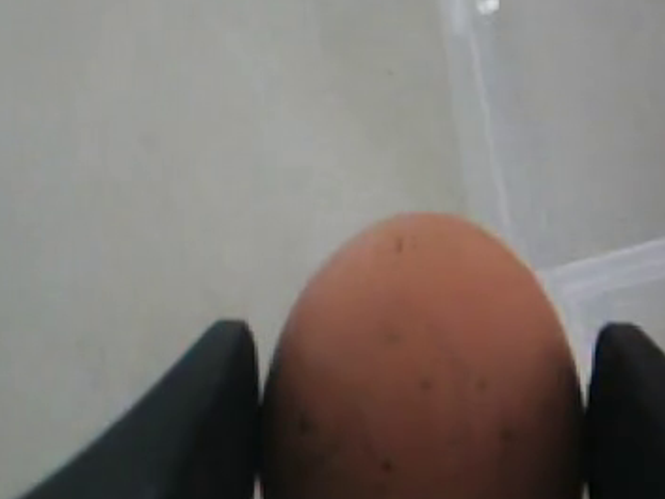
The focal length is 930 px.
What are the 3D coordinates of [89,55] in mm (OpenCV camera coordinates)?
(-124, -100, 487)

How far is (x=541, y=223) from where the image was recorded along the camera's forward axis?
29.7cm

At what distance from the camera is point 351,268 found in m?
0.11

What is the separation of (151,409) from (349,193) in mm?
251

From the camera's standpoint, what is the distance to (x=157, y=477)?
3.39 inches

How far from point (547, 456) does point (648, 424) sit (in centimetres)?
1.3

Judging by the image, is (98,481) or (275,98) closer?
(98,481)

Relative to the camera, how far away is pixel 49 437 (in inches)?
13.43

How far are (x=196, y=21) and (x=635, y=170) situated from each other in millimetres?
253

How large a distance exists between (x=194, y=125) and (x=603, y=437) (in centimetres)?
32.6

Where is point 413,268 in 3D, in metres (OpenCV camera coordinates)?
(0.009, 0.002, 0.106)

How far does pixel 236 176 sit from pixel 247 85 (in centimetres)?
5.4

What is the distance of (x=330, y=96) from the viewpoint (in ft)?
1.25

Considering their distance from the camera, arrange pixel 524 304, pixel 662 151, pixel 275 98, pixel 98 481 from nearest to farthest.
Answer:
pixel 98 481 < pixel 524 304 < pixel 662 151 < pixel 275 98

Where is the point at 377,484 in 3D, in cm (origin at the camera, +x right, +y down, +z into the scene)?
(0.5, 2.3, 9.7)

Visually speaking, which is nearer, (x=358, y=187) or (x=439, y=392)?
(x=439, y=392)

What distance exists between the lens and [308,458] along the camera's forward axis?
0.335 feet

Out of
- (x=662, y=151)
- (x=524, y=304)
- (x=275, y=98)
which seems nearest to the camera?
(x=524, y=304)

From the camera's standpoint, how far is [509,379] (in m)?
0.10

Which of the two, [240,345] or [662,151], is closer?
[240,345]

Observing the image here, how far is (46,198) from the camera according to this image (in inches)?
16.88

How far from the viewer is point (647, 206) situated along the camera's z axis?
0.926 ft

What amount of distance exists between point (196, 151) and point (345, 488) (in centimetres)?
31.4
